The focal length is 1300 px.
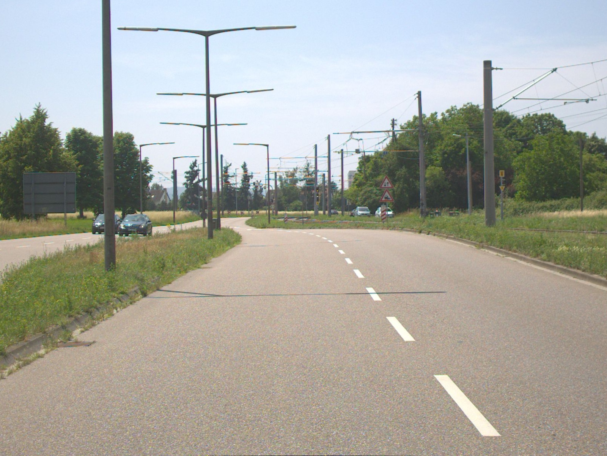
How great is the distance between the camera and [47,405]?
384 inches

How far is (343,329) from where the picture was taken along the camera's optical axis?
15.5 m

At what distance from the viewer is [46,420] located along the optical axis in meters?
9.08

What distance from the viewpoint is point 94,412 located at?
373 inches

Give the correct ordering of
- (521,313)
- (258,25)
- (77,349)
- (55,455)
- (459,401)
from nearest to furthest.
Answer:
(55,455) < (459,401) < (77,349) < (521,313) < (258,25)

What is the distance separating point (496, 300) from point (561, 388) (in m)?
9.19

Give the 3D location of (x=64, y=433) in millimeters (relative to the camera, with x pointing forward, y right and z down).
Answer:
(8582, -1578, 1348)

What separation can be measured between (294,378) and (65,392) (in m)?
1.97

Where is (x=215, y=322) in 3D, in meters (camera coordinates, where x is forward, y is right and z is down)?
(16.68, -1.12, 1.20)

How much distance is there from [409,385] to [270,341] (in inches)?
148

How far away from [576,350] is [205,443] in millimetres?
6092

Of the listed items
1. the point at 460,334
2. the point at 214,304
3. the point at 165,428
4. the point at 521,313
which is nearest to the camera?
the point at 165,428

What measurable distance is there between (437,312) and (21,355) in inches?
264

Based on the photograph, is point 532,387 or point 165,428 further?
point 532,387

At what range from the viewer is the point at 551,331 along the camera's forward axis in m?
15.1

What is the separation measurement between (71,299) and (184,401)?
784 centimetres

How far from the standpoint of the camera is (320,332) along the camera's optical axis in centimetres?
1523

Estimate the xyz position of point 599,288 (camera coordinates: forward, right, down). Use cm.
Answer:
(2159, 491, 100)

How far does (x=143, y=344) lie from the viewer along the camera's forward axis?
1410cm

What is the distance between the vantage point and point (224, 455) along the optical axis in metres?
7.92

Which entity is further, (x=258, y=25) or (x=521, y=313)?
(x=258, y=25)

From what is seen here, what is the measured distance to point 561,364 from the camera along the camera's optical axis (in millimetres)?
12086

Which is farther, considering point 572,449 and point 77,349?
point 77,349
